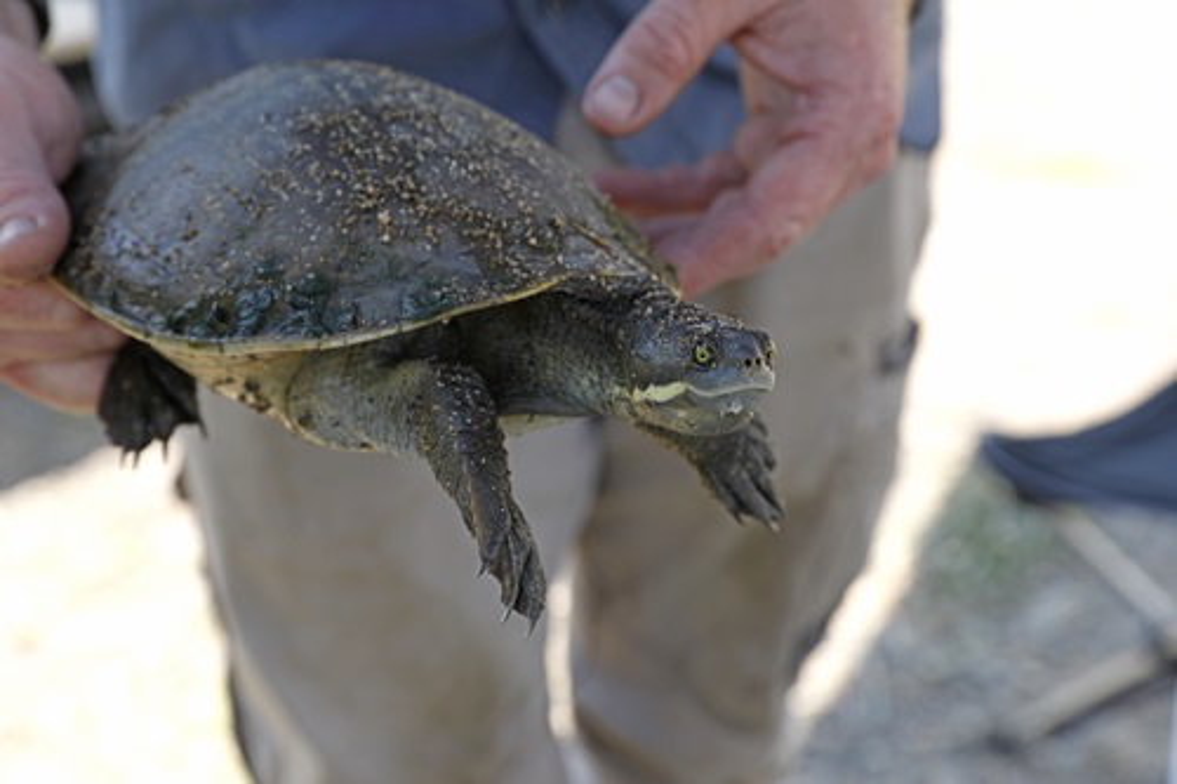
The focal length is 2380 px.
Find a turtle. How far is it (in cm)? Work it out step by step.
Location: (401, 293)
Endpoints: (69, 180), (761, 420)
Size in pixels = sqrt((761 - 69)^2 + (420 - 180)^2) = 732 px
Physical size ≈ 29.0 cm
Depth = focal length * physical size / size in pixels = 2380 * 29.0 / 732 = 94.3 cm
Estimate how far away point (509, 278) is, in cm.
90.5
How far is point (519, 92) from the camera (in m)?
1.182
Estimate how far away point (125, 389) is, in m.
1.070
